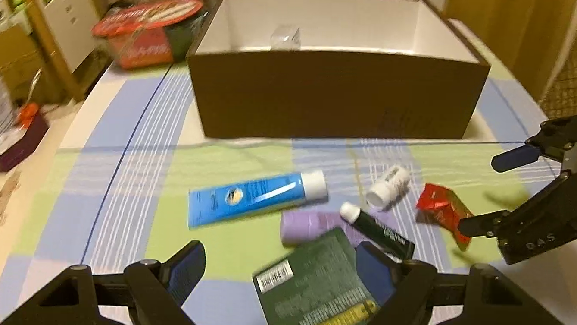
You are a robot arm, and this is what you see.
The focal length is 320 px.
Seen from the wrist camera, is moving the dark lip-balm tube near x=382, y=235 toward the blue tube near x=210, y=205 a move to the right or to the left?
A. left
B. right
A
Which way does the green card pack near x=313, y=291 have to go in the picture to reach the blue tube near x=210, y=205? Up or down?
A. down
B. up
B
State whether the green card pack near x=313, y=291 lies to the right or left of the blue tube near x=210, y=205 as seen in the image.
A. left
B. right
B
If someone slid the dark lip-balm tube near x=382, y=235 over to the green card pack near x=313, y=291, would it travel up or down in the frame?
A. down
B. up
A
